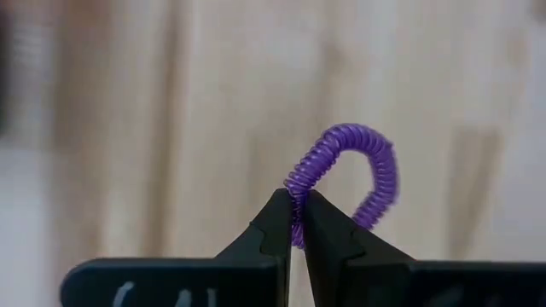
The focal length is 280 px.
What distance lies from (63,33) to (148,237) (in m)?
0.151

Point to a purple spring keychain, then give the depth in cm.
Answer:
(351,164), 19.1 cm

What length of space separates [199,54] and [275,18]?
0.057 metres

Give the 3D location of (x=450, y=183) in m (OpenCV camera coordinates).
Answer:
(0.122, 0.019, 0.191)

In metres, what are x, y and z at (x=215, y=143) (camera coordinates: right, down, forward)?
(-0.041, -0.009, 0.190)

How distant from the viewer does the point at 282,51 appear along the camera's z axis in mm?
187

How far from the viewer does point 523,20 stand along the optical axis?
0.185 meters

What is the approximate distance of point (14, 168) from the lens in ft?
0.630

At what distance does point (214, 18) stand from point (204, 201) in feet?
0.411

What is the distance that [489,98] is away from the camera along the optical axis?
7.39 inches

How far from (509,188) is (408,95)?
9.7 cm

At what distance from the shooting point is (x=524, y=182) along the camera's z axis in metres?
0.191

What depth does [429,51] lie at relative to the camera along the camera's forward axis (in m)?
0.186

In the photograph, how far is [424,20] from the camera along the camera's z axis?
0.185 m

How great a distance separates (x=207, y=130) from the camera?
0.623 ft
